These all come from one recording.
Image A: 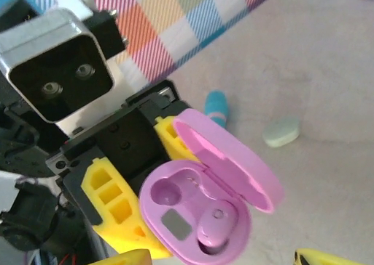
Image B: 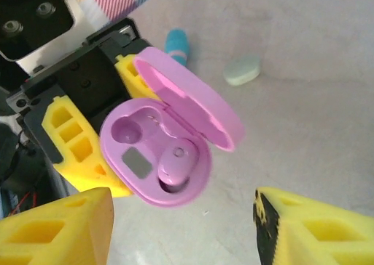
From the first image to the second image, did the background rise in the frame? yes
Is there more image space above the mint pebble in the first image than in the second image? yes
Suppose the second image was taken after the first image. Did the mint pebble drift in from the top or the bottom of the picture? the bottom
